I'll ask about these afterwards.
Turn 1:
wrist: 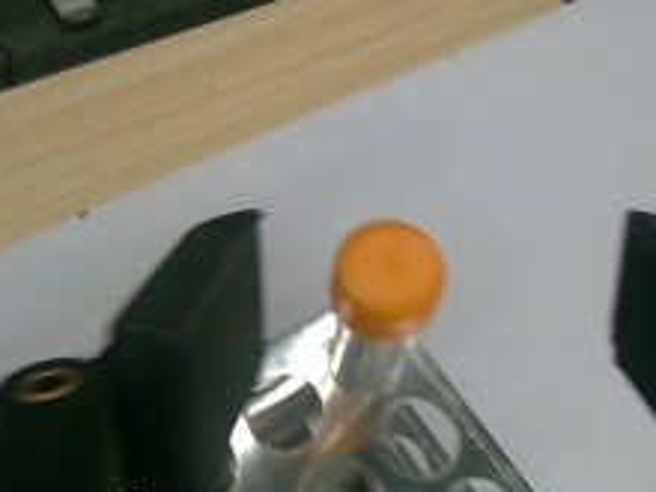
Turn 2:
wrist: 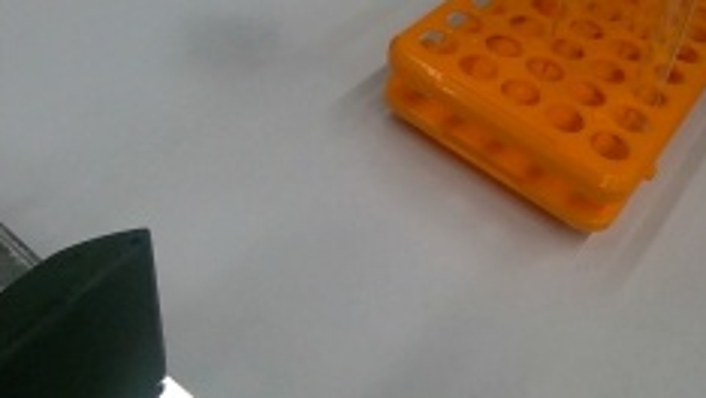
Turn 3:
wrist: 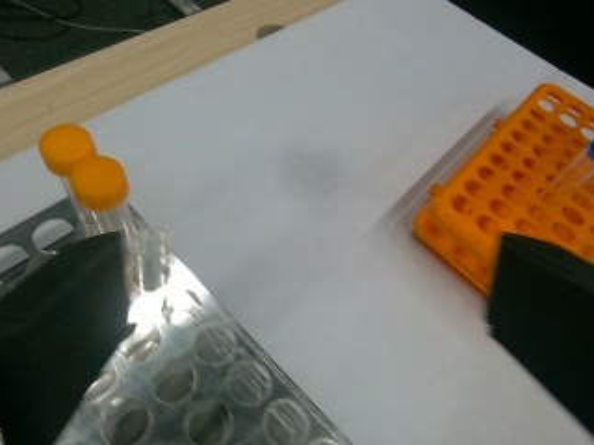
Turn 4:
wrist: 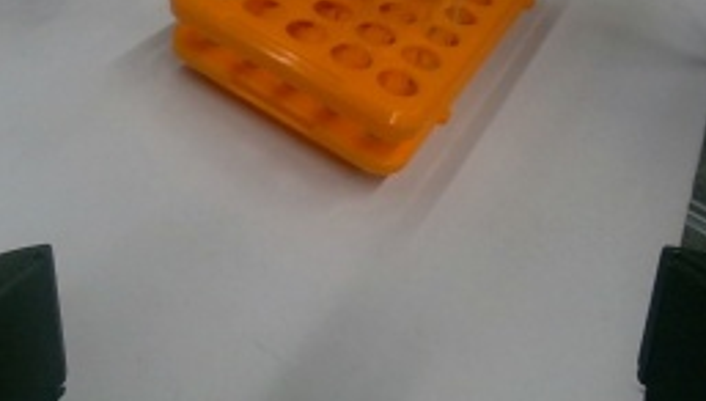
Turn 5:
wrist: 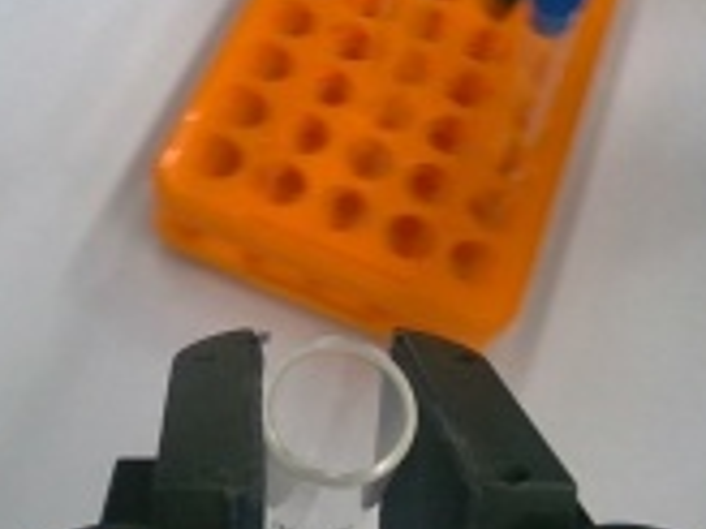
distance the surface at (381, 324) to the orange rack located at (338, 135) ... 6.5 centimetres
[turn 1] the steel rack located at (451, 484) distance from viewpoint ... 15.3 centimetres
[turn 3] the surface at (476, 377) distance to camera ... 28.4 centimetres
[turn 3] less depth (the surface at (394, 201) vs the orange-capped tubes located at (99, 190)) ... the orange-capped tubes located at (99, 190)
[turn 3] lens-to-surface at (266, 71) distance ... 40.6 centimetres
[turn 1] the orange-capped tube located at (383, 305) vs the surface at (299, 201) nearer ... the orange-capped tube located at (383, 305)
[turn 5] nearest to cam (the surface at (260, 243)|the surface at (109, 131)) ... the surface at (260, 243)
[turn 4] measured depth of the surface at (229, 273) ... 22.6 centimetres
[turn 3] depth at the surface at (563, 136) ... 38.2 centimetres
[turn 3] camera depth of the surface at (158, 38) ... 43.1 centimetres
